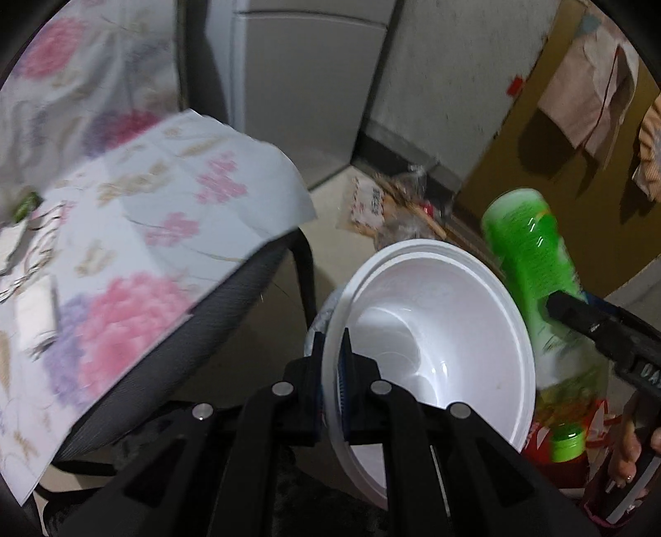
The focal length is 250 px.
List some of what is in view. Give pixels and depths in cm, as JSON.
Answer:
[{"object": "floral cloth", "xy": [136, 231], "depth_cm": 16.4}, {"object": "white foam bowl", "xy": [438, 326], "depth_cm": 17.2}]

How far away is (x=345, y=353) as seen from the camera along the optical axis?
0.317 feet

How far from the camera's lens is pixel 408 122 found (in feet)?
2.498

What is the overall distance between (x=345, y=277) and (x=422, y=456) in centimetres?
68.3

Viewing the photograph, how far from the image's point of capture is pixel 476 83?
507 mm

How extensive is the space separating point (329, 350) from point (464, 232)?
97.7cm

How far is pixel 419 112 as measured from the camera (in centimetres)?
70.9

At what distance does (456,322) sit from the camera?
16.5 cm

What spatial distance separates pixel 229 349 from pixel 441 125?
933mm

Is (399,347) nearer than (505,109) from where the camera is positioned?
Yes

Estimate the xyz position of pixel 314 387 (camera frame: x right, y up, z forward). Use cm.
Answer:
(-0.5, -3.6, 8.0)

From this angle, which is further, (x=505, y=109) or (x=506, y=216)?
(x=505, y=109)

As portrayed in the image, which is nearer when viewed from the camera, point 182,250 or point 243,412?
point 243,412

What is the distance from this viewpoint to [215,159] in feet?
0.690

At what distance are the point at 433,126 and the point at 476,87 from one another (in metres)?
0.224

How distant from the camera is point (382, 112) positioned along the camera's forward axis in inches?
31.36

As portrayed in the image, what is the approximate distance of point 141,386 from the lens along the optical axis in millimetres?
122

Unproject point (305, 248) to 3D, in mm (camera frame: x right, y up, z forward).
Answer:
(-23, 29, 239)
